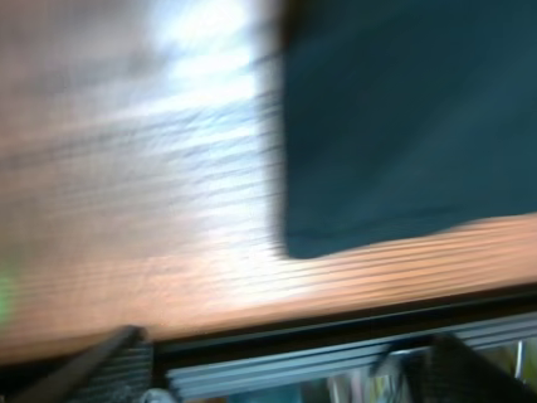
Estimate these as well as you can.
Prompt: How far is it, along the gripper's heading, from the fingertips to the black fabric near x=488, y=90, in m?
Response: 0.050 m.

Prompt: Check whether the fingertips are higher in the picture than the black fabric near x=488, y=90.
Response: No.

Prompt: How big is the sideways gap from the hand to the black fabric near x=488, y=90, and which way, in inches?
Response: 2.3 in to the right.

